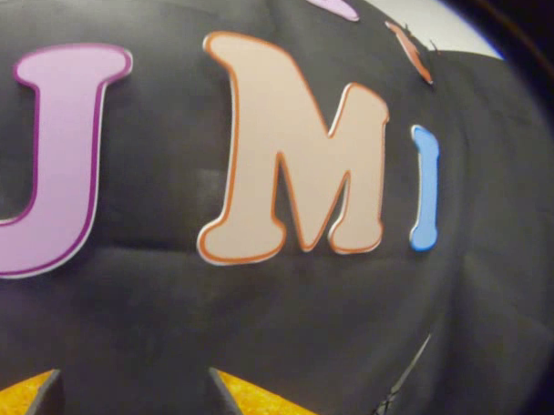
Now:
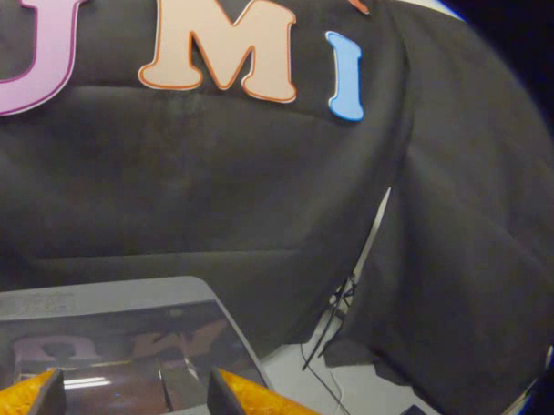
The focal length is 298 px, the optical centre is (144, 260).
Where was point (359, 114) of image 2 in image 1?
[433, 238]
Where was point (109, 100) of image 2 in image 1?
[146, 270]
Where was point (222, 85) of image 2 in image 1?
[307, 244]
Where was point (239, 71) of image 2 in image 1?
[329, 217]
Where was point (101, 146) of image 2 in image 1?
[134, 331]
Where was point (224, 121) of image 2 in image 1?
[298, 293]
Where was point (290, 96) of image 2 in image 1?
[376, 239]
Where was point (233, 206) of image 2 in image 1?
[289, 382]
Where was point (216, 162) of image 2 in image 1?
[280, 342]
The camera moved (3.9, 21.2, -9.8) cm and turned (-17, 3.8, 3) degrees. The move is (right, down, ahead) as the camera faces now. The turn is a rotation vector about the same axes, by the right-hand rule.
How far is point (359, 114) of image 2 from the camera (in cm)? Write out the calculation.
Match in image 1: (433, 238)
Lens distortion: too large to triangulate
Depth ≈ 49.2 cm
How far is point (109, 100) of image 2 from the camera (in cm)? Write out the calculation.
Match in image 1: (146, 270)
Lens distortion: too large to triangulate
Depth ≈ 41.0 cm
